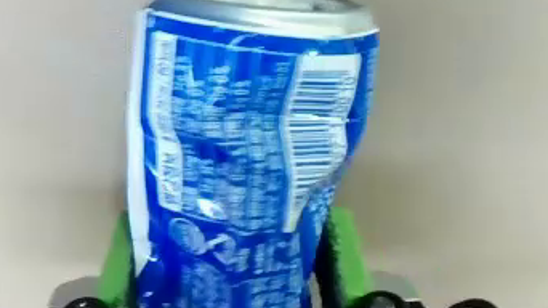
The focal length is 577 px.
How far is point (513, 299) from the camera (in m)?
0.174
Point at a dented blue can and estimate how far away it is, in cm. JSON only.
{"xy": [250, 164], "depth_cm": 11.1}
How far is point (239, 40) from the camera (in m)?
0.106
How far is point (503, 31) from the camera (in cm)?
15.3
